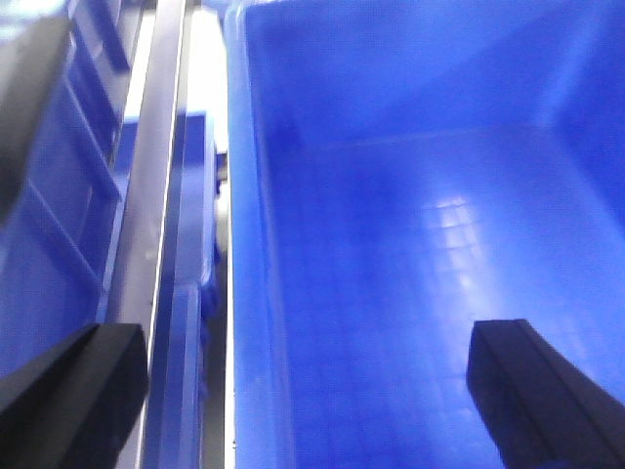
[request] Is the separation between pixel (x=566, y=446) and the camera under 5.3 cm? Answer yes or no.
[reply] no
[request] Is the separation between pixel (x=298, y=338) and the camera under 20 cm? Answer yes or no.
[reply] no
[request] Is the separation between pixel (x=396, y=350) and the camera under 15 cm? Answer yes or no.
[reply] no
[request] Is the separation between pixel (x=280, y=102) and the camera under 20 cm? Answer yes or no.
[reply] no
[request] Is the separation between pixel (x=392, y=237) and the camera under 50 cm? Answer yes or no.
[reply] yes
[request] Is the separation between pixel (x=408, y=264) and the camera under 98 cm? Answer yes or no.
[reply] yes
